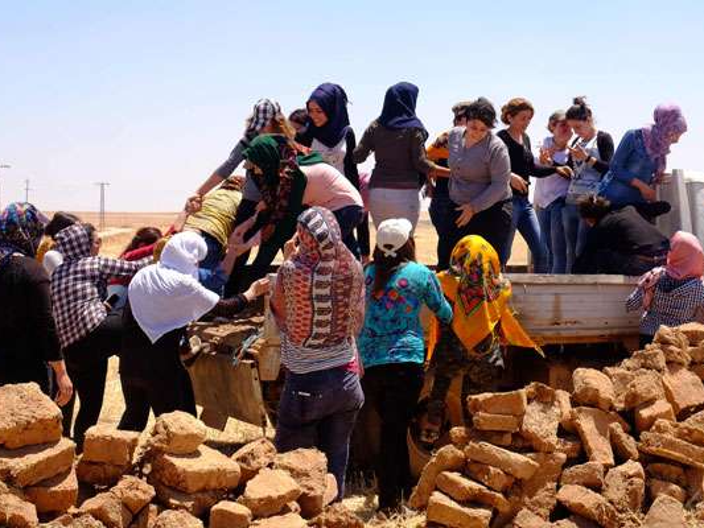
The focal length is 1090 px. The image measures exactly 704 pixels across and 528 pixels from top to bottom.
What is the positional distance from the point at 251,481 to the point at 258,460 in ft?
0.48

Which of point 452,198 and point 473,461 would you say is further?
point 452,198

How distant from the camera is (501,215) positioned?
706 cm

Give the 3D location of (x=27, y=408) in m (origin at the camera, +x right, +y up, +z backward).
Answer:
(-1.29, -0.57, -4.35)

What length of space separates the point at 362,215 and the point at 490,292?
111cm

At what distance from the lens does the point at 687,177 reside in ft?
25.6

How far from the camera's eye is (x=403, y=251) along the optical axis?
5507 millimetres

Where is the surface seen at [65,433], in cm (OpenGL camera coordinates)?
(-162, -96, -621)

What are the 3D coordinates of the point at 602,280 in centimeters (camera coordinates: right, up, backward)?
(156, -10, -673)

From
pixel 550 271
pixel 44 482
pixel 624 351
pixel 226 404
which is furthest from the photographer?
pixel 550 271

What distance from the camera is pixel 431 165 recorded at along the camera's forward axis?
7.09 meters

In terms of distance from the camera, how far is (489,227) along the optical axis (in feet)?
23.3

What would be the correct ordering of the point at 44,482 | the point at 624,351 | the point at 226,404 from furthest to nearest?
1. the point at 624,351
2. the point at 226,404
3. the point at 44,482

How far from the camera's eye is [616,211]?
291 inches

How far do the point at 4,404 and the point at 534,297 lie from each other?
10.4 ft

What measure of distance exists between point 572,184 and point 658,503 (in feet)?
11.4

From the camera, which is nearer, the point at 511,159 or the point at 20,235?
the point at 20,235

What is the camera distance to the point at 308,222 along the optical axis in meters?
4.84

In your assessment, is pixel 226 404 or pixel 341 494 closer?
pixel 341 494

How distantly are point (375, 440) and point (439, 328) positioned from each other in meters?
0.90

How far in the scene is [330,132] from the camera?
7.22 meters

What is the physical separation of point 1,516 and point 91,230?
7.88ft

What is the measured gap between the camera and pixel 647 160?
7.65 meters
